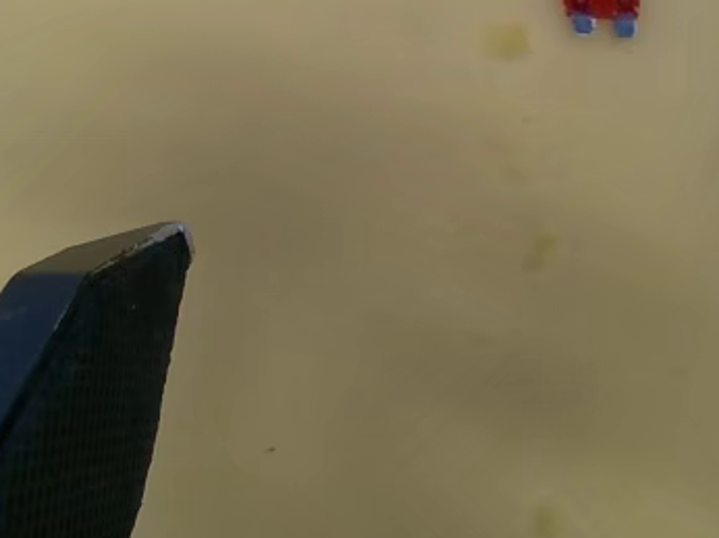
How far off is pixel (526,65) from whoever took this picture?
The depth is 18.5 cm.
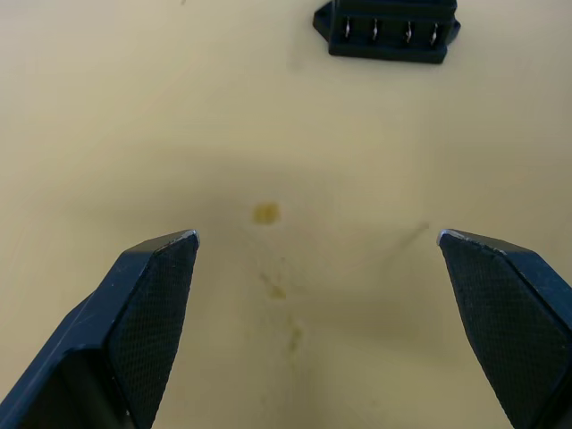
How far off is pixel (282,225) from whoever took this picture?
The depth is 15.0 cm.
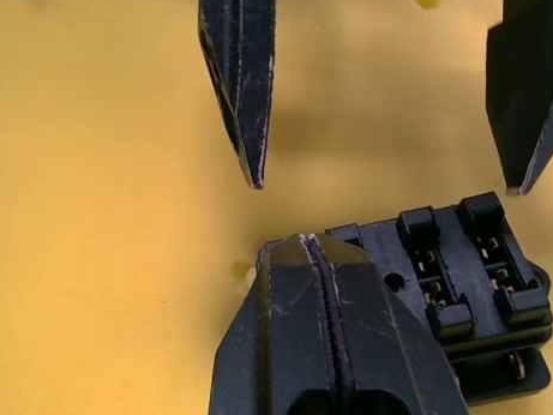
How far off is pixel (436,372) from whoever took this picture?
The depth is 6.3 cm.
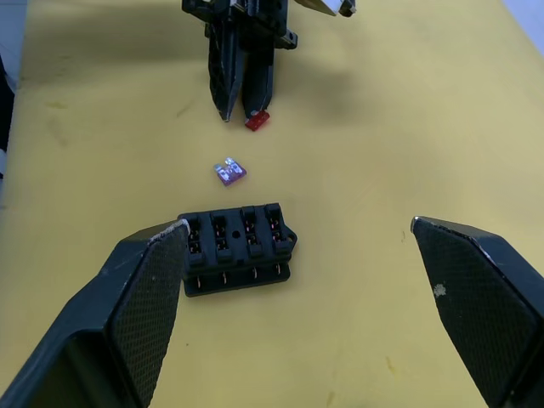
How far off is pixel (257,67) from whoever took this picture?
The depth is 27.5 cm.
